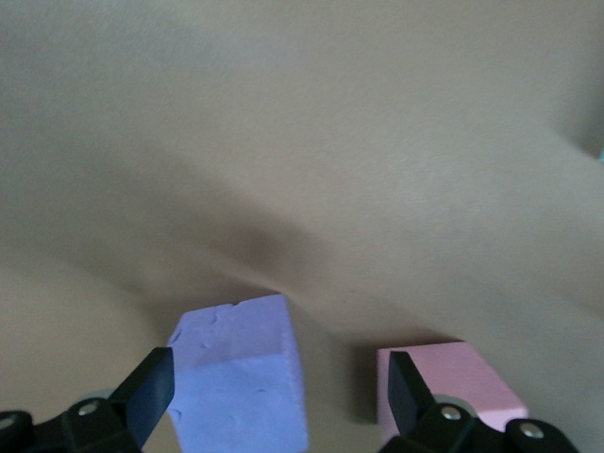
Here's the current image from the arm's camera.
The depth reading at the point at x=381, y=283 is 0.216 m.
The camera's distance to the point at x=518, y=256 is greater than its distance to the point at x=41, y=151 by 0.035 m.
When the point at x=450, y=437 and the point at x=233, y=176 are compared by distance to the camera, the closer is the point at x=450, y=437.
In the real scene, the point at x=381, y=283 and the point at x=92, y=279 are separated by 0.164 m, point to point.
